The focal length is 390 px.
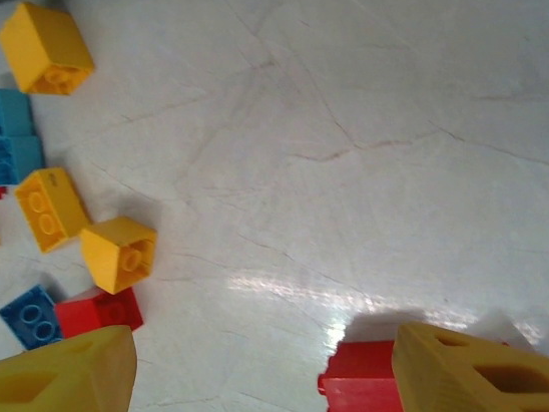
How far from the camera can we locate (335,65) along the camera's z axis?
0.576 feet

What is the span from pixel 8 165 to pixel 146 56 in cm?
13.3

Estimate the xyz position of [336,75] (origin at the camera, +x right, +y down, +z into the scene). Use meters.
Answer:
(0.028, -0.058, 0.176)

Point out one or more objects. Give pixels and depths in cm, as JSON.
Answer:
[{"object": "loose red brick", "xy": [362, 388], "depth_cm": 16.6}]

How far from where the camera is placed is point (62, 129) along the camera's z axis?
0.256 meters

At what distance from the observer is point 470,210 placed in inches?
6.49

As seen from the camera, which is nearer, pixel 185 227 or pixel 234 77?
pixel 234 77

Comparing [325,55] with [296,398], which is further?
[296,398]

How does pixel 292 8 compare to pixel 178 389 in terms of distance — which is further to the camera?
pixel 178 389

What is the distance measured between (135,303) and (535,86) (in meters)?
0.242

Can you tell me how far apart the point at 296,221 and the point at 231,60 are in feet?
0.285

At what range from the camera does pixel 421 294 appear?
0.180 meters

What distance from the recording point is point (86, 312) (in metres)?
0.231

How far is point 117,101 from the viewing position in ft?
0.760

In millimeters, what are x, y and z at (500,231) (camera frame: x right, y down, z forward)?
(91, 10, 162)

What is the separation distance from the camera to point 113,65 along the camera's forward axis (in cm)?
22.7

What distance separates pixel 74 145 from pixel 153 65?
85mm

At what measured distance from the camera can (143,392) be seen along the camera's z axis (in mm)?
271
